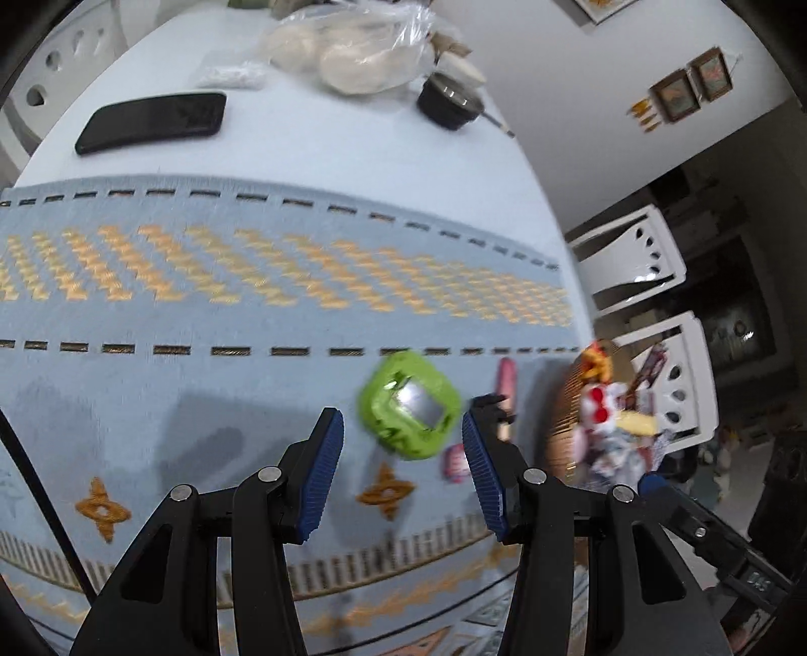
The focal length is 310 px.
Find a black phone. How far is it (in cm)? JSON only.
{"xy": [183, 114], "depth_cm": 18.0}
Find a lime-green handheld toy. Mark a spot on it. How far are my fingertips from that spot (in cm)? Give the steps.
Where the fingertips would meet: at (399, 417), depth ≈ 13.1 cm
Lime-green handheld toy: at (410, 404), depth ≈ 20.3 cm
Forward = object depth - fingertip depth = 20.3 - 13.1 = 7.2 cm
Right of the fingertips ≈ 0.7 cm
Down from the fingertips ≈ 1.0 cm
Total distance = sqrt(forward^2 + right^2 + down^2) = sqrt(7.2^2 + 0.7^2 + 1.0^2) = 7.3 cm
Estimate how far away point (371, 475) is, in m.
0.194
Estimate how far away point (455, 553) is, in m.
0.203
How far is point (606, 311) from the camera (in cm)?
113.6
